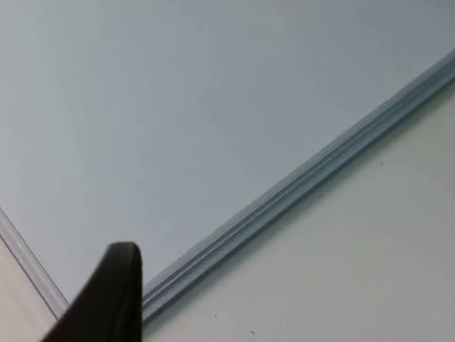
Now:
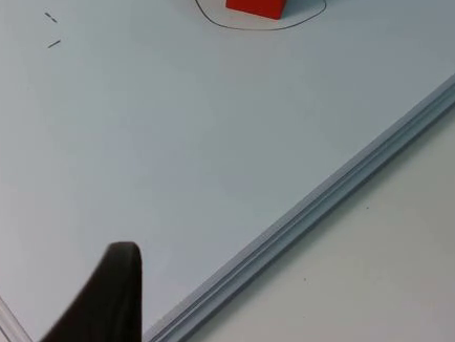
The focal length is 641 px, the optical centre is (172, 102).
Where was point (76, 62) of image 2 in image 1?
[94, 10]
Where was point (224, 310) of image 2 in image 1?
[236, 255]
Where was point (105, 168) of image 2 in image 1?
[122, 115]
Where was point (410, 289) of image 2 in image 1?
[421, 241]
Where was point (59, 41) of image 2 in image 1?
out of view
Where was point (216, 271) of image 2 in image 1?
[229, 218]
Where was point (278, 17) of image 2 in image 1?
out of view
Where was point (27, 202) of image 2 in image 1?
[45, 146]
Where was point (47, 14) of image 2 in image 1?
out of view
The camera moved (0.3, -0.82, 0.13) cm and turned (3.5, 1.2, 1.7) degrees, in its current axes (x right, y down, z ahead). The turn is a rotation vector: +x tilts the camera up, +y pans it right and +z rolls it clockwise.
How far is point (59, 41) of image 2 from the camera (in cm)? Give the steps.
Same point in image 1: out of view, so can't triangulate
Depth ≈ 55.1 cm
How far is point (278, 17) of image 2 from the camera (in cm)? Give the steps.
Same point in image 1: out of view, so can't triangulate
Depth ≈ 55.9 cm
